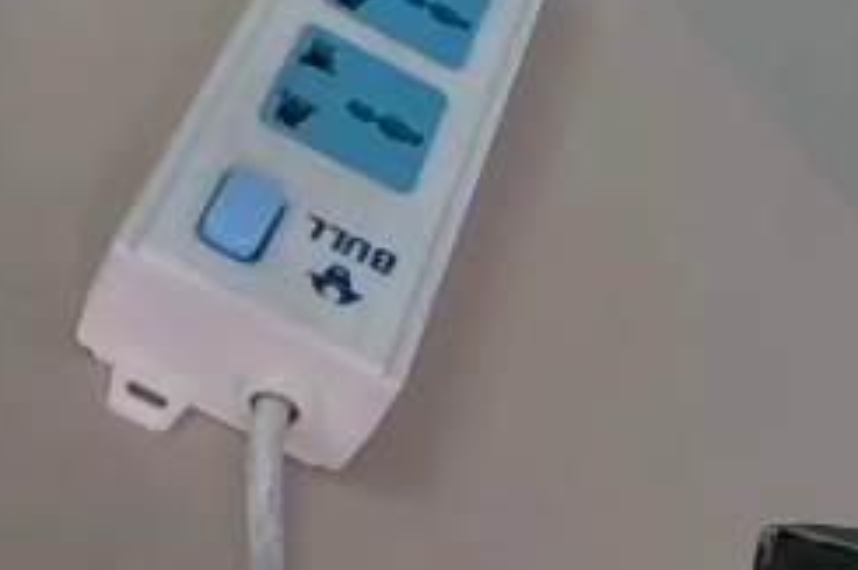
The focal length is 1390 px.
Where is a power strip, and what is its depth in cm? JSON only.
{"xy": [274, 264], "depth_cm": 23.4}
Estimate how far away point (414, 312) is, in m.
0.24
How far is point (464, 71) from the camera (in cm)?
27.7
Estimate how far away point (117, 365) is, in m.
0.25
